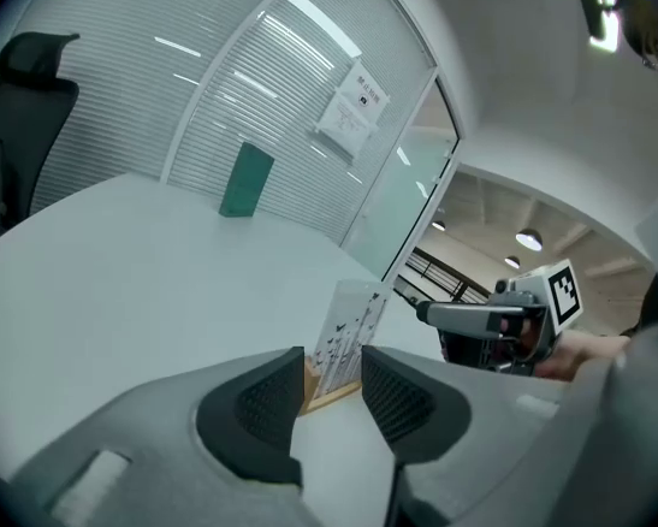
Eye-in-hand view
The actual distance between pixel (x=190, y=341) and pixel (x=432, y=236) is close to 623.6 cm.
The actual distance between pixel (x=233, y=124) and pixel (x=308, y=124) is close to 36.4 cm.
The range from the camera to pixel (x=312, y=286) is 44.3 cm.
The depth at pixel (x=280, y=240) is 64.1 cm.
Pixel (x=190, y=341) and pixel (x=383, y=129) differ in depth, and the closer of them is pixel (x=190, y=341).
From where the picture was taken, pixel (x=233, y=124) is about 61.9 cm away.
Comparing pixel (x=432, y=236) with pixel (x=308, y=124), the nearer to the camera is pixel (x=308, y=124).
